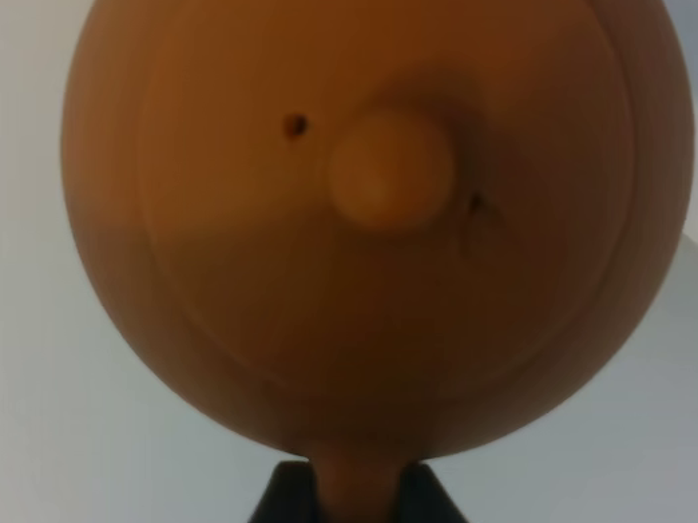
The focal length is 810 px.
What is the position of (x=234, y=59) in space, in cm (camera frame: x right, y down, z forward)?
(-1.3, -2.3, 9.3)

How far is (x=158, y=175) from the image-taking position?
9.6 cm

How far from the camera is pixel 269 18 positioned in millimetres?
92

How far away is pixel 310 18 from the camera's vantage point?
0.091m

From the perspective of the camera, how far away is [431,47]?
0.299 ft

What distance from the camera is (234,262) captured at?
9.7 centimetres

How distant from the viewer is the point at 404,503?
0.103 metres

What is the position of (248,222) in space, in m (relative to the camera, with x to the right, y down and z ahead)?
(-0.012, -0.005, 0.096)

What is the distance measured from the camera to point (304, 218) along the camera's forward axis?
0.312ft

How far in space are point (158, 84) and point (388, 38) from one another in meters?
0.027

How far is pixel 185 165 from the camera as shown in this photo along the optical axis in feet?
0.313

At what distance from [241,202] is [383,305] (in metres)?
0.021

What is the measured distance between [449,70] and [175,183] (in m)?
0.034

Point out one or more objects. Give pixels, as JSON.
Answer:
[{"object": "round knob", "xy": [392, 163]}, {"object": "brown teapot", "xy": [375, 218]}]
